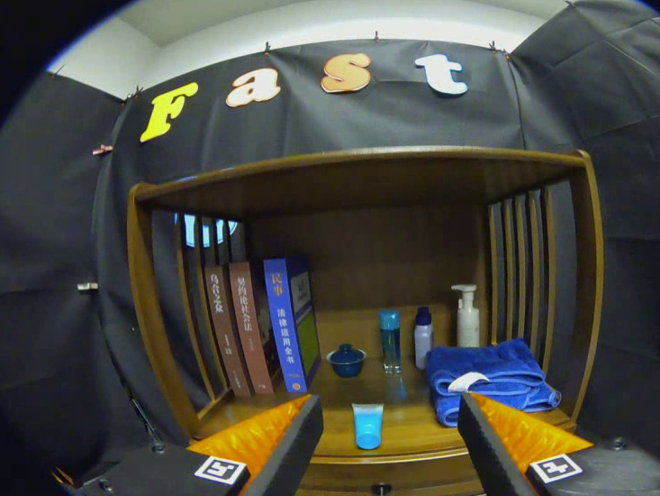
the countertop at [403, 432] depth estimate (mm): 305
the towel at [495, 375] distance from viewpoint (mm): 315
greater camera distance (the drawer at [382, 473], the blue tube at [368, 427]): blue tube
